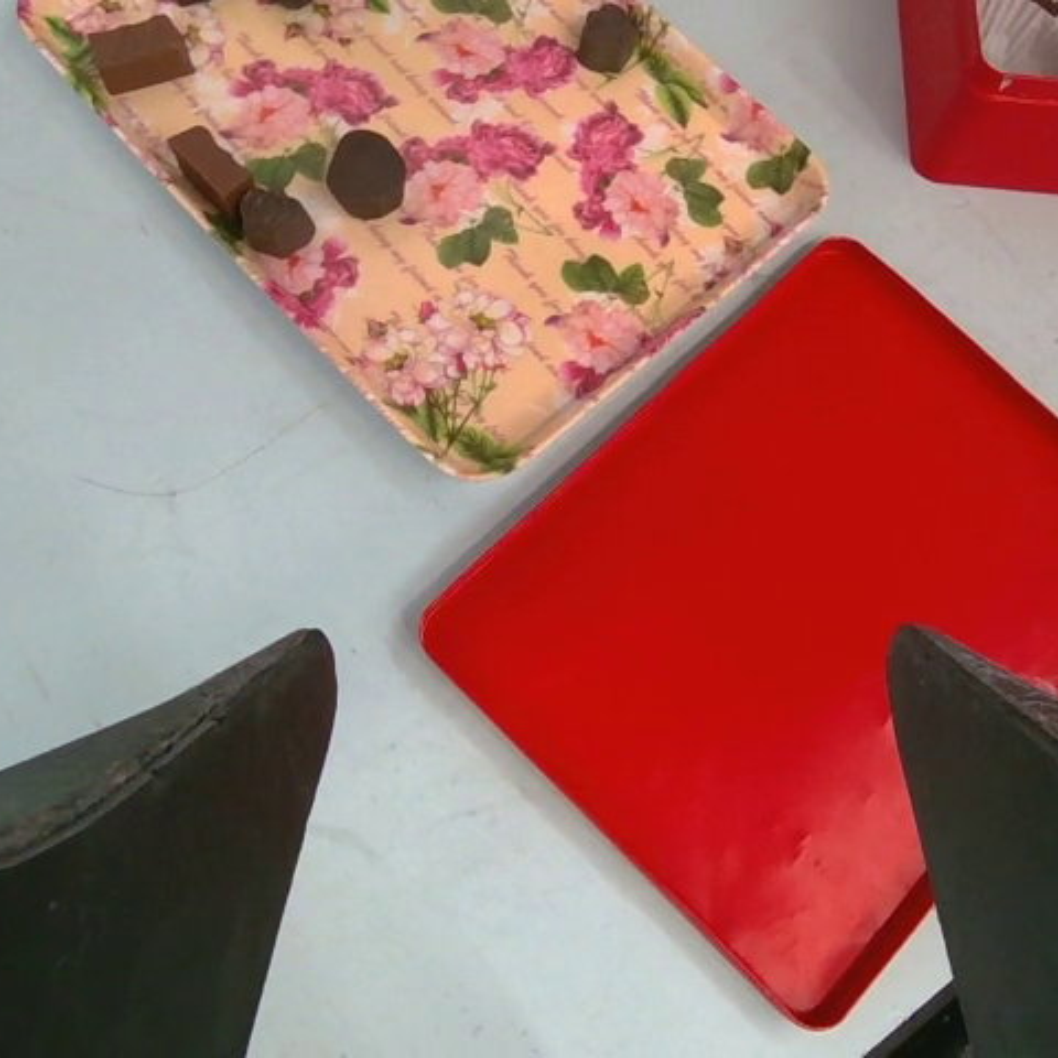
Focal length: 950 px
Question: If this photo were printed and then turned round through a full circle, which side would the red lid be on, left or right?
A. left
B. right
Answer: B.

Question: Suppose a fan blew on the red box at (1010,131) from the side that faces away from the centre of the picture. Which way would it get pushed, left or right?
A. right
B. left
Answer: B.

